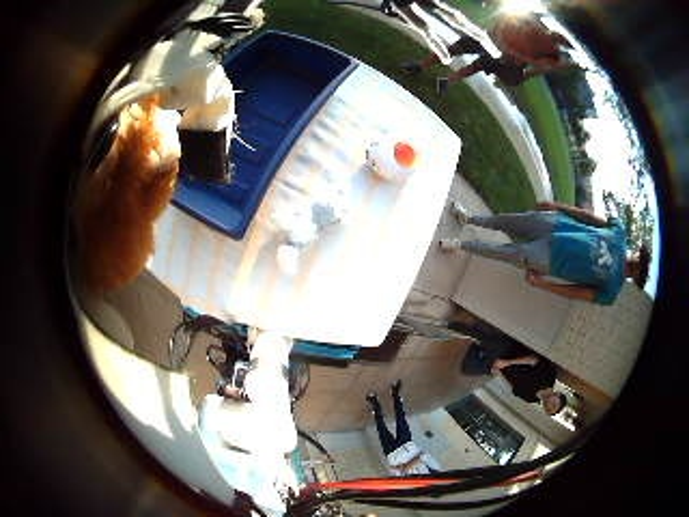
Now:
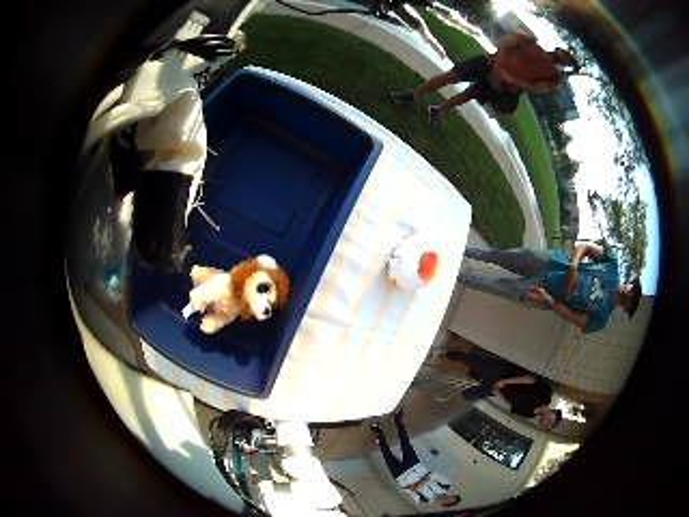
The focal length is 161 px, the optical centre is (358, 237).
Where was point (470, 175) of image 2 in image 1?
[480, 147]
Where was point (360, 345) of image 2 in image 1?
[343, 234]
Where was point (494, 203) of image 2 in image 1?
[505, 181]
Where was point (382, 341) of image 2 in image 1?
[365, 236]
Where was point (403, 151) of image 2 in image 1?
[388, 83]
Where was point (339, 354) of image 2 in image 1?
[321, 238]
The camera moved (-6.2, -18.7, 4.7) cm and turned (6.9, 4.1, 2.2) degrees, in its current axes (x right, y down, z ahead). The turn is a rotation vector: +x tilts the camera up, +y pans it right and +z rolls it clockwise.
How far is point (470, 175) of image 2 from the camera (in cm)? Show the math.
In image 1: (480, 147)
Lens distortion: too large to triangulate
Depth by eye ≈ 160.7 cm
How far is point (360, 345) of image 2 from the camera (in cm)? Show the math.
In image 1: (343, 234)
Lens distortion: too large to triangulate
Depth by eye ≈ 29.6 cm
